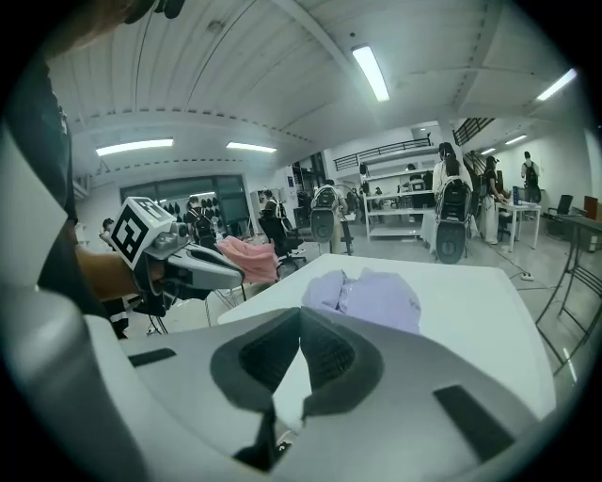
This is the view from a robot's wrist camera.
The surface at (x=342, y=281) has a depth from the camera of 39 cm.
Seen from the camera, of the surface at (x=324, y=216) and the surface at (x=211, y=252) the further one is the surface at (x=324, y=216).
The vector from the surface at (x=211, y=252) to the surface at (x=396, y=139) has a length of 1007 cm.
